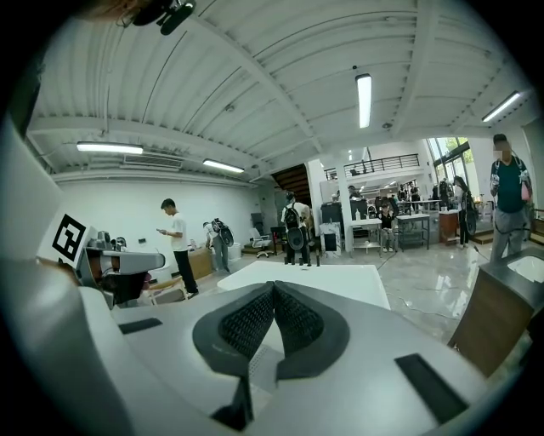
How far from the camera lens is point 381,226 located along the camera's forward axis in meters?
2.40

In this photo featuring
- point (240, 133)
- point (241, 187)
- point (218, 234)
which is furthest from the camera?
point (241, 187)

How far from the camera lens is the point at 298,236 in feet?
9.41

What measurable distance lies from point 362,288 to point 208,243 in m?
3.19

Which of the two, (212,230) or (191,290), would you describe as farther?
(212,230)

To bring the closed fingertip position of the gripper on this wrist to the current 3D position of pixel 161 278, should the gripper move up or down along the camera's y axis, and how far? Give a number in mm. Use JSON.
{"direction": "down", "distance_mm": 1082}

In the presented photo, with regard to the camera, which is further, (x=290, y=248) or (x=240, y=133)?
(x=290, y=248)

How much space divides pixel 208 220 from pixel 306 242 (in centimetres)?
304.6

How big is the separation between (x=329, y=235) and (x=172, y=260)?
153.84 inches

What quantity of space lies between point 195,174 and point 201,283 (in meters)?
2.94

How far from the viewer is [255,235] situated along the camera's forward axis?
4.12m

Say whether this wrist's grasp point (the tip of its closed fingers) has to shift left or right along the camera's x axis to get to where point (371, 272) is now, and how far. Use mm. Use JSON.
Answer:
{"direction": "right", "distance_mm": 898}

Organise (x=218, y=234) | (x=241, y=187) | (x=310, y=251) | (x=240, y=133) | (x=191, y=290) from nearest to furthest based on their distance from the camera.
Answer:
(x=191, y=290) < (x=240, y=133) < (x=218, y=234) < (x=310, y=251) < (x=241, y=187)

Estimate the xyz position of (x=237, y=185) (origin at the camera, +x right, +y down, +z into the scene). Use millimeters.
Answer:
(-1397, -1227, 4719)

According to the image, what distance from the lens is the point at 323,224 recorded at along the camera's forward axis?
3043 mm

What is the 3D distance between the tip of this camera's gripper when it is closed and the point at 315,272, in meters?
1.28

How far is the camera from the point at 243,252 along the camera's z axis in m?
4.44

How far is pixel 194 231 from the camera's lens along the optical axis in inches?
134.36

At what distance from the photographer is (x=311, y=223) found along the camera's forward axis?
3.88 m

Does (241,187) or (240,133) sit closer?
(240,133)

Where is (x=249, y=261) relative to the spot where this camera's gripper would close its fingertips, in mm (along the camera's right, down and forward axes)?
(-718, 1225, 3514)

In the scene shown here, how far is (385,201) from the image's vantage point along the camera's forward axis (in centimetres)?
272.3

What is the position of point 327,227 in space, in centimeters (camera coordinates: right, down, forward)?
(129.2, 25.1, 296.8)

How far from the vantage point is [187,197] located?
3.33 m

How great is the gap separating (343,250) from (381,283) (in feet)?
8.48

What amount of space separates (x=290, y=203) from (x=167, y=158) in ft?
10.10

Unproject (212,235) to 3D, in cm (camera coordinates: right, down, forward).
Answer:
(-143.8, 42.4, 283.3)
